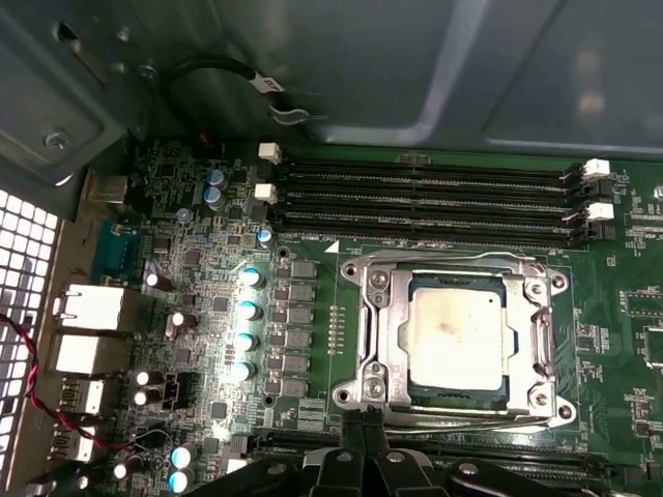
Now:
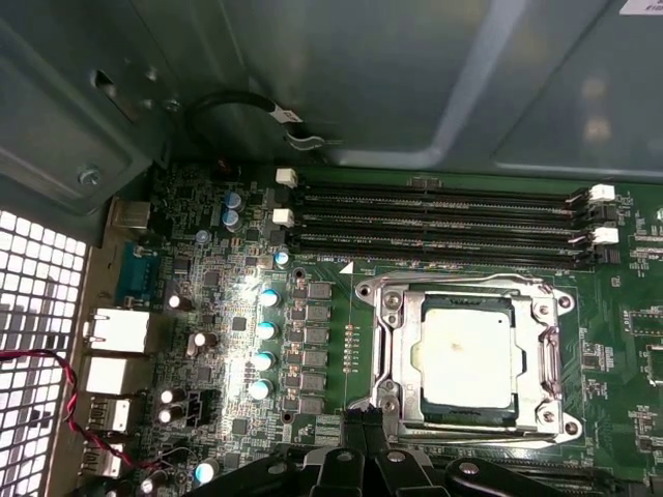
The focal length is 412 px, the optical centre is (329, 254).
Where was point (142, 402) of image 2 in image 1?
[118, 385]
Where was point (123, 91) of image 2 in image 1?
[90, 48]
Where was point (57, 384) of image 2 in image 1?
[23, 361]
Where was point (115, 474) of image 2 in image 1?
[87, 459]
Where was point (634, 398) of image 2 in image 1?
[630, 380]
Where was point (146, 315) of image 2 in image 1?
[120, 291]
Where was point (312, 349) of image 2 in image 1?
[295, 330]
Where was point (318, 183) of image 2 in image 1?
[303, 160]
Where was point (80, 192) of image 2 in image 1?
[47, 157]
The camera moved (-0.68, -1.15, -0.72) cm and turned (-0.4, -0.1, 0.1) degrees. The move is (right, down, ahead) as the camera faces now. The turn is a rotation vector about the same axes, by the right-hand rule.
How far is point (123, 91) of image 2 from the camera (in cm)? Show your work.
Match in image 1: (90, 48)
Lens distortion: small
Corrected for the turn = (90, 48) rotated by (0.4, 0.1, -0.1) degrees = (90, 45)
Parallax in y = 45 - 91 = -46 px
Pixels from centre = 45 - 254 = -209 px
Depth = (focal length * move down - pixels from centre * move ahead) / parallax = (412 * (-1.15) - (-209) * (-0.72)) / (-46) = (-473.8 - 150.48) / (-46) = -624.28 / (-46) = 13.6 cm
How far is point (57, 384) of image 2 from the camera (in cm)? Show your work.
Match in image 1: (23, 361)
Lens distortion: small
Corrected for the turn = (23, 361) rotated by (0.4, 0.1, -0.1) degrees = (25, 358)
Parallax in x = 25 - 57 = -32 px
Pixels from centre = 25 - 329 = -304 px
Depth = (focal length * move right - pixels from centre * move ahead) / parallax = (412 * (-0.68) - (-304) * (-0.72)) / (-32) = (-280.16 - 218.88) / (-32) = -499.04 / (-32) = 15.6 cm
